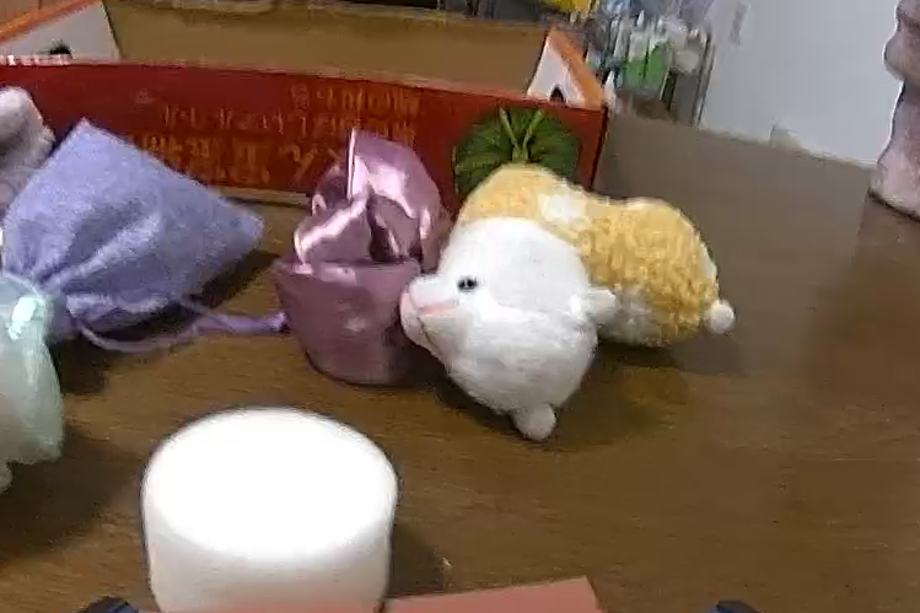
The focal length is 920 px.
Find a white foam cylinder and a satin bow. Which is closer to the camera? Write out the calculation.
White foam cylinder: at (272, 505), depth ≈ 20.3 cm
Satin bow: at (364, 259), depth ≈ 29.3 cm
Depths: 20.3 < 29.3
Answer: white foam cylinder
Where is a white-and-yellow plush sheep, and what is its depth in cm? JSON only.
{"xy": [548, 296], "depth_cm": 28.4}
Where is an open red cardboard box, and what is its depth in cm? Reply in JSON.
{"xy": [278, 100], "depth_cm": 40.2}
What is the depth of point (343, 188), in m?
0.370
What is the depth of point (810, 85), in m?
1.404
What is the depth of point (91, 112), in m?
0.405
